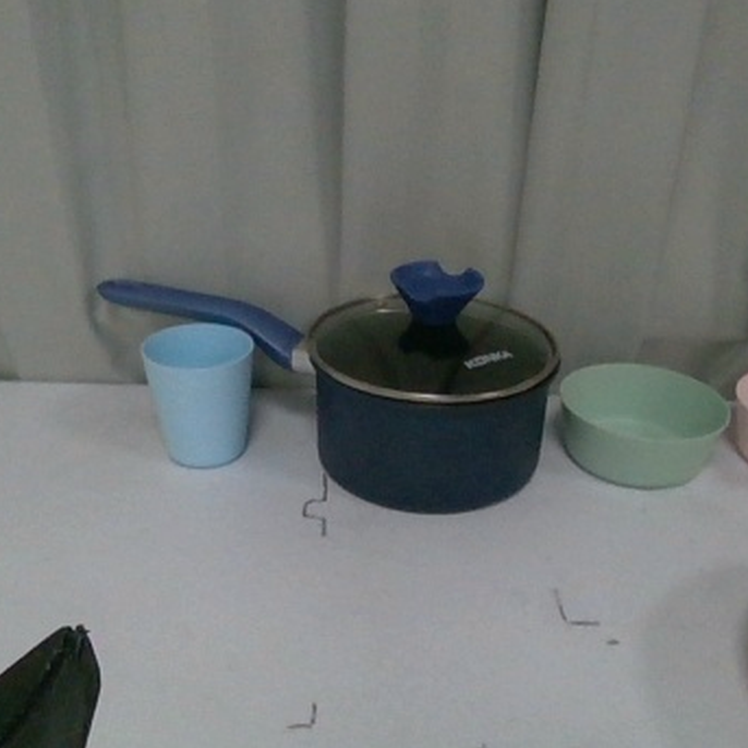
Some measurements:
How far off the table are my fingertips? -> 263 mm
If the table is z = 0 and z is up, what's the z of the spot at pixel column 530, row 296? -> 100 mm
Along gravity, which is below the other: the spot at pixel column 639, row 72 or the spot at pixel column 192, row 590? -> the spot at pixel column 192, row 590
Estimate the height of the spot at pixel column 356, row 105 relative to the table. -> 235 mm
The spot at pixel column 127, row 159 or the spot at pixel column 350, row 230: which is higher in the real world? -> the spot at pixel column 127, row 159
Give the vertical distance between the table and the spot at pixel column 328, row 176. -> 186 mm
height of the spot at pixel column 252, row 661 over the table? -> 0 mm
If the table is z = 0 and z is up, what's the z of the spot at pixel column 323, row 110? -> 229 mm
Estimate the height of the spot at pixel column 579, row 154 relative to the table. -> 205 mm
